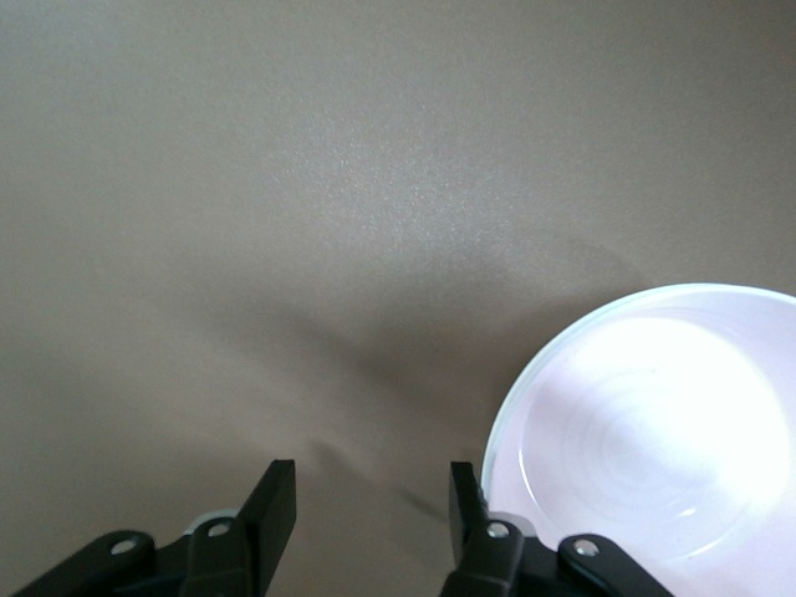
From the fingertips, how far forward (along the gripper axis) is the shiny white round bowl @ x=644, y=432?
roughly 0.4 in
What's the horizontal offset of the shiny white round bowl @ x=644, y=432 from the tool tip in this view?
right 3.9 in
